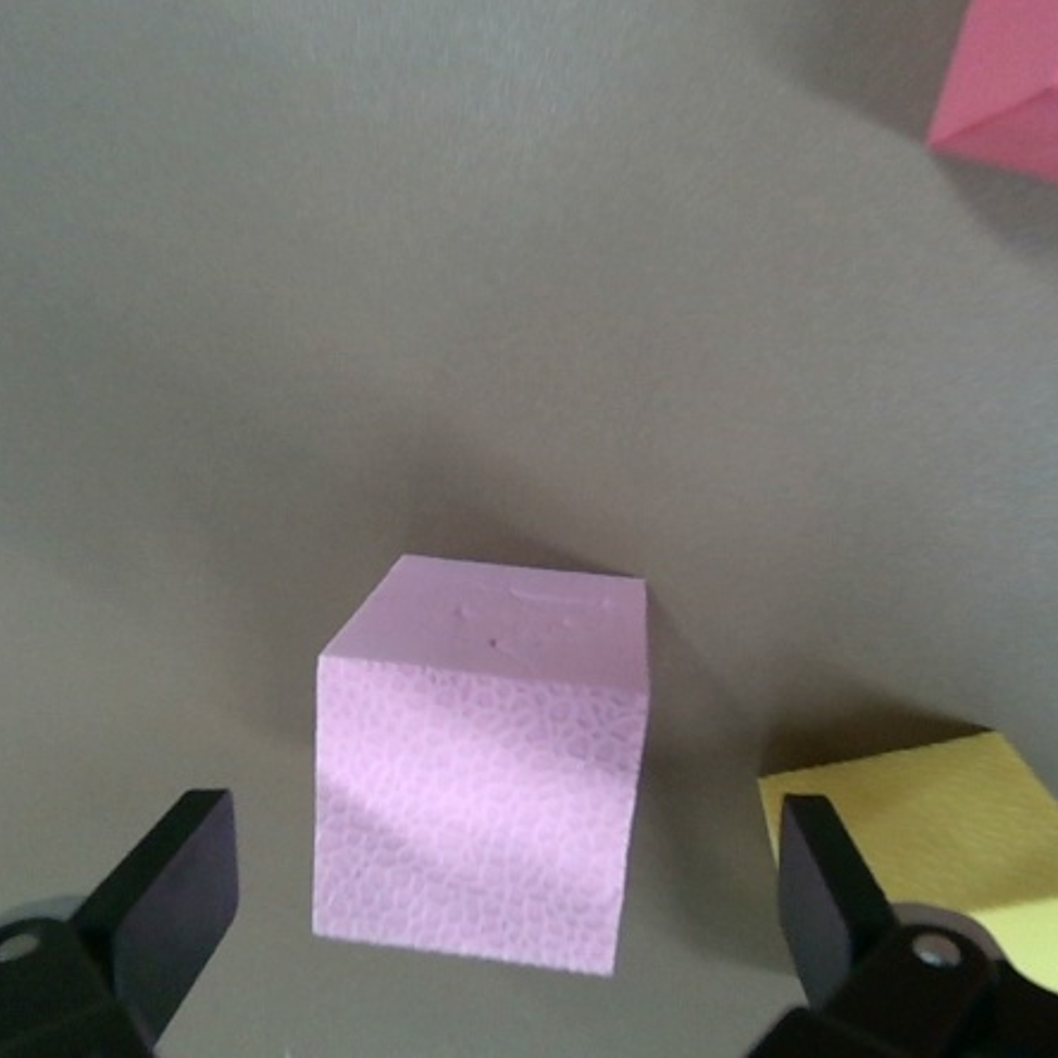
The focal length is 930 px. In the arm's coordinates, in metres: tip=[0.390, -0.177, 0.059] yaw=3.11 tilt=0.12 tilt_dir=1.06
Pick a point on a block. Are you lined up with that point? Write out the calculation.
Block: at (480, 725)
Going straight down, the gripper lands at: (510, 829)
Error right in the picture: about -0.006 m
Error up in the picture: about 0.021 m
Picture right, in the arm's axes = (cos(yaw), sin(yaw)) = (cos(3.11), sin(3.11)) = (-1.000, 0.032)
Picture up, in the arm's axes = (-sin(yaw), cos(yaw)) = (-0.032, -1.000)
Move = error right * picture right + error up * picture up = -0.006 * (-1.000, 0.032) + 0.021 * (-0.032, -1.000) = (0.005, -0.021) m
Goal = tip + move = (0.390, -0.177) + (0.005, -0.021) = (0.395, -0.198) m
Distance to move = sqrt(0.005^2 + (-0.021)^2) = 0.022 m
Lined up (within 0.02 m)? 0.022 >= 0.02, so no
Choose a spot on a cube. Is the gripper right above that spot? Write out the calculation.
Cube: at (956, 830)
Going straight down, the gripper lands at: (510, 829)
Error right in the picture: about 0.091 m
Error up in the picture: about -0.016 m
Picture right, in the arm's axes = (cos(yaw), sin(yaw)) = (cos(3.11), sin(3.11)) = (-1.000, 0.032)
Picture up, in the arm's axes = (-sin(yaw), cos(yaw)) = (-0.032, -1.000)
Move = error right * picture right + error up * picture up = 0.091 * (-1.000, 0.032) + (-0.016) * (-0.032, -1.000) = (-0.090, 0.019) m
Goal = tip + move = (0.390, -0.177) + (-0.090, 0.019) = (0.300, -0.158) m
Distance to move = sqrt((-0.090)^2 + 0.019^2) = 0.092 m
Lined up (within 0.02 m)? 0.092 >= 0.02, so no
